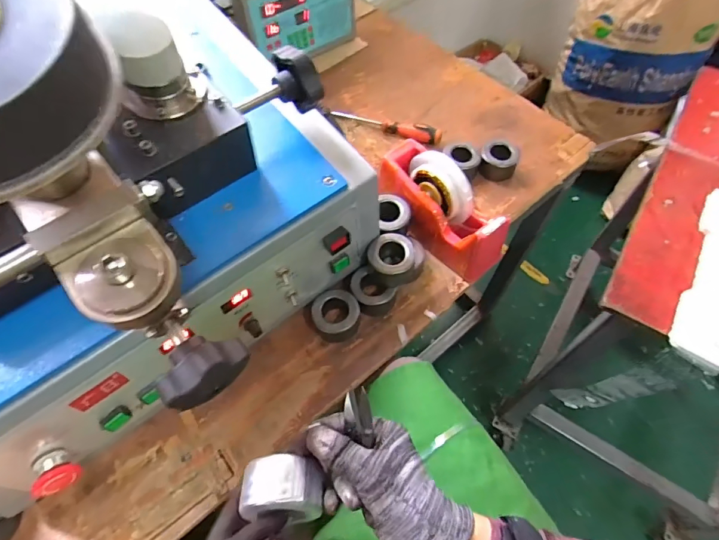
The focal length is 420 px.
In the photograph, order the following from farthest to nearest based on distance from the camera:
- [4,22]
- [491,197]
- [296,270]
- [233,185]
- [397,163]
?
[491,197] > [397,163] > [296,270] > [233,185] > [4,22]

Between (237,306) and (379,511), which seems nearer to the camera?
(379,511)

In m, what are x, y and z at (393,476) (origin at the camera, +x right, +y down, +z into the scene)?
(0.024, 0.149, 0.306)

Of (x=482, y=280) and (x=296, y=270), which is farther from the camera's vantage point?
(x=482, y=280)

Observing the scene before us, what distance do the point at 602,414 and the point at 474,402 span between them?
0.349 meters

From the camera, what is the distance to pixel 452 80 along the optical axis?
0.781m

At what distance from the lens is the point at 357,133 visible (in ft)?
2.427

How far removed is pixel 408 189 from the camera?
0.572 meters

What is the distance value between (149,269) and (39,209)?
91 mm

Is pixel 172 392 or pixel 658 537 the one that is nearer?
pixel 172 392

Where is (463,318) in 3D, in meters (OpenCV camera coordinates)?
(0.296, 0.137, 1.211)

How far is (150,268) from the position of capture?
262 mm

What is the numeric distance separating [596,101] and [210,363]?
137.7 centimetres

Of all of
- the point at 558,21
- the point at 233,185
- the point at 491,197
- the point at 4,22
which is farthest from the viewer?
the point at 558,21

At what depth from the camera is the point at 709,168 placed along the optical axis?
0.631 m

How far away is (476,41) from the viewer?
5.292 feet

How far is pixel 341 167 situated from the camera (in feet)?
1.488

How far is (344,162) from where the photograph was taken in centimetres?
45.6

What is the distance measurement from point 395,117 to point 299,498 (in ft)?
2.079

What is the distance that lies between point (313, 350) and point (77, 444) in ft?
0.860

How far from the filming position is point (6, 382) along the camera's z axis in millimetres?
350

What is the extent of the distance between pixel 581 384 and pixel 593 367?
69mm

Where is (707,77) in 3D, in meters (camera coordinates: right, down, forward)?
(0.619, -0.341, 0.754)
